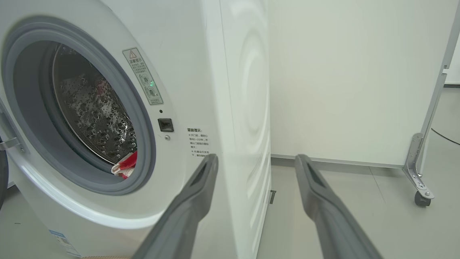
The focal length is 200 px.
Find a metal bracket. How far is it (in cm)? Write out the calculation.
Pixel: (410, 166)
Opposite edges: (411, 141), (420, 195)
Apparent size = √((420 - 411)² + (195 - 141)²) = 55 px
Physical size ≈ 21.0 cm
Depth = focal length × physical size / apparent size = 200 × 21.0 / 55 = 76.4 cm
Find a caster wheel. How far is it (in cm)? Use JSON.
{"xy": [423, 202], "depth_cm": 67.8}
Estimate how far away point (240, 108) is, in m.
0.334
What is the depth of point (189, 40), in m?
0.212
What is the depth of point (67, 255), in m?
0.595
